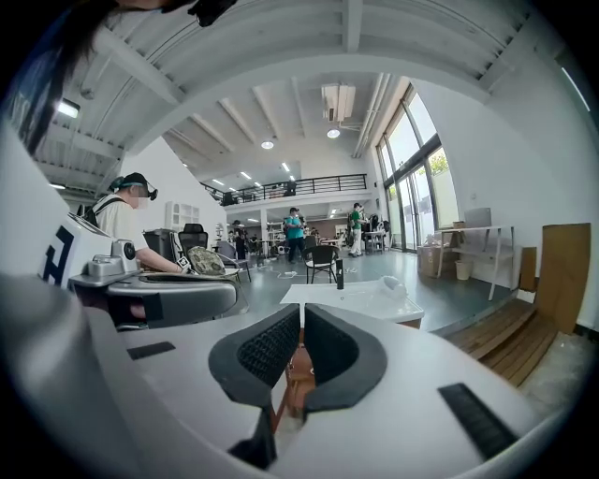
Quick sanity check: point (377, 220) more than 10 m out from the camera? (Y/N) N
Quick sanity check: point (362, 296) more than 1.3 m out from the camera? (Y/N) N
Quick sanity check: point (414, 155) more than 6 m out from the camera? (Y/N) N
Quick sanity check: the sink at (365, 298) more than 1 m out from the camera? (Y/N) N
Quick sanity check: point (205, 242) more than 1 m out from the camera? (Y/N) Y
